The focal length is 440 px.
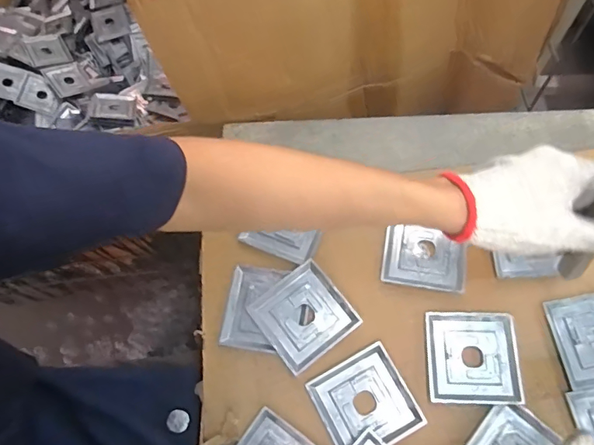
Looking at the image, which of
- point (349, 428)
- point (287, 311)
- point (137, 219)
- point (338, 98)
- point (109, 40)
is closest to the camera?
point (137, 219)

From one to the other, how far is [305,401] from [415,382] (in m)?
0.114

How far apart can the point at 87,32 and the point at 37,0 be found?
21.7cm

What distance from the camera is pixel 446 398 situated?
43.0 cm

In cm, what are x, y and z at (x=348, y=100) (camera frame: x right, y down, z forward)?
(8.2, -19.4, 70.9)

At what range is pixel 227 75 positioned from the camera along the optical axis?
617mm

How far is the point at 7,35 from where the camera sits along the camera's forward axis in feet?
3.998

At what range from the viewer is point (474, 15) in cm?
63.4

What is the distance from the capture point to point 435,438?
1.378 feet

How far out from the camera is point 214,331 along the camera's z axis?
0.488 m

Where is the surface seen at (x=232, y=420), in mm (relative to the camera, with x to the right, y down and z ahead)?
(-65, 203, 454)

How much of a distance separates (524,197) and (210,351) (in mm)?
345

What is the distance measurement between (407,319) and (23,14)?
1.325m

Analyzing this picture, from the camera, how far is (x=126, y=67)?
115.9 centimetres

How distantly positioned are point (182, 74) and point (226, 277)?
0.288m

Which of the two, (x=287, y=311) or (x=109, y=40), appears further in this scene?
(x=109, y=40)

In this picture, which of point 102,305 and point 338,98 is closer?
point 338,98

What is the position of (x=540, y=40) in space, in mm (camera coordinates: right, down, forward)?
(326, -243, 583)

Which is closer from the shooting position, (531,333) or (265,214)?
(265,214)

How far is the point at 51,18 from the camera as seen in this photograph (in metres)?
1.232

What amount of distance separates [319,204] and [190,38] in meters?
0.353

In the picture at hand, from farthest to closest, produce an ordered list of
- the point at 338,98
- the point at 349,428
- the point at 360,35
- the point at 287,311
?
the point at 338,98
the point at 360,35
the point at 287,311
the point at 349,428

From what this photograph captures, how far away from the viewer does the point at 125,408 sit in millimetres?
491
